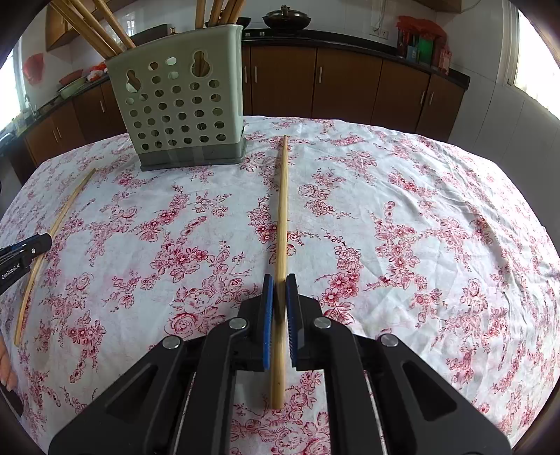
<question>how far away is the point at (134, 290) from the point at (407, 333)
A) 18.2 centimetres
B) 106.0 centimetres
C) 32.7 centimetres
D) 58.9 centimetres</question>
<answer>A</answer>
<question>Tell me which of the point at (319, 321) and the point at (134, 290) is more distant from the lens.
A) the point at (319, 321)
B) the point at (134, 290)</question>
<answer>B</answer>
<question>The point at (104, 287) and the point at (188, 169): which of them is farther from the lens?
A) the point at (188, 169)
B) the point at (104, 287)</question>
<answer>A</answer>
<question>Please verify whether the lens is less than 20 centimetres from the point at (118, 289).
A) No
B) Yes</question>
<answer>B</answer>
